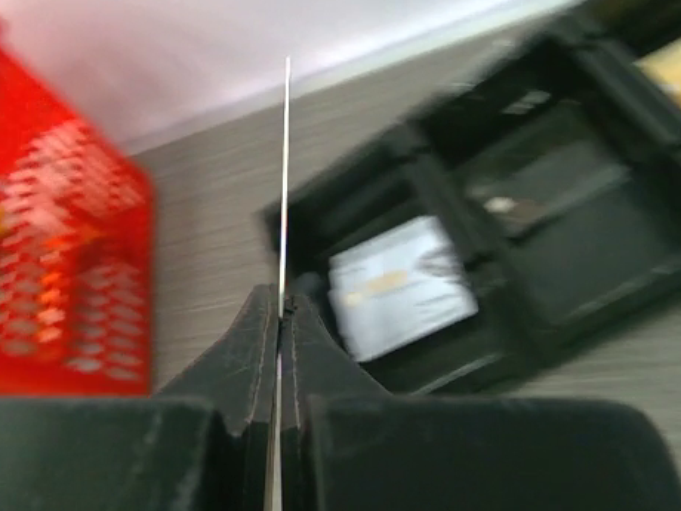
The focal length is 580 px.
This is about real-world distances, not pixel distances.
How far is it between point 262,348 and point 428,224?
0.33m

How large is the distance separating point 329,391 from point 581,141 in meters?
0.37

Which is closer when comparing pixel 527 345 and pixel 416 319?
pixel 527 345

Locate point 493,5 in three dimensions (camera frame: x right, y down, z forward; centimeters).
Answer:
(13.0, -21.3, 49.4)

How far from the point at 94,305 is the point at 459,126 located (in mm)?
320

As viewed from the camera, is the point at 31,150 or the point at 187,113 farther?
the point at 187,113

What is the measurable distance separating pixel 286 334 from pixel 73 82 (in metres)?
0.60

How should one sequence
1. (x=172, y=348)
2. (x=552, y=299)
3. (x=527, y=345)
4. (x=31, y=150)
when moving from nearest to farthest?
1. (x=527, y=345)
2. (x=552, y=299)
3. (x=31, y=150)
4. (x=172, y=348)

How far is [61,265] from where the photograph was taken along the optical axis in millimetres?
442

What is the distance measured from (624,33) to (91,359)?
44.4 centimetres

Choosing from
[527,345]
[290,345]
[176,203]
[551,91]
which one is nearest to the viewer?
[290,345]

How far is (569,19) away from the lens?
35.9cm

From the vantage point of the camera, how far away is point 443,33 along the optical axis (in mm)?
510

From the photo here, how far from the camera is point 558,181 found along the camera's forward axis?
1.306 feet

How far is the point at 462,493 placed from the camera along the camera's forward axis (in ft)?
0.11

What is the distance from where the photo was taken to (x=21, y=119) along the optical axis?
0.44 meters

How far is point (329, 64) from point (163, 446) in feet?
1.85

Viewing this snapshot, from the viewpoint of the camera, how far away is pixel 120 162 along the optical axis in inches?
22.14

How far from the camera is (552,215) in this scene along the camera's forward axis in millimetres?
392

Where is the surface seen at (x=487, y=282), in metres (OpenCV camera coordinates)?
(0.078, 0.014, 0.318)

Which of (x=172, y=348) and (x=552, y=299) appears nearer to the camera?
(x=552, y=299)

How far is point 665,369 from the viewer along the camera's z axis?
338 millimetres

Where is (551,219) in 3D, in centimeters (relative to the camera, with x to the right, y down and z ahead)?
(13.8, -2.4, 39.3)
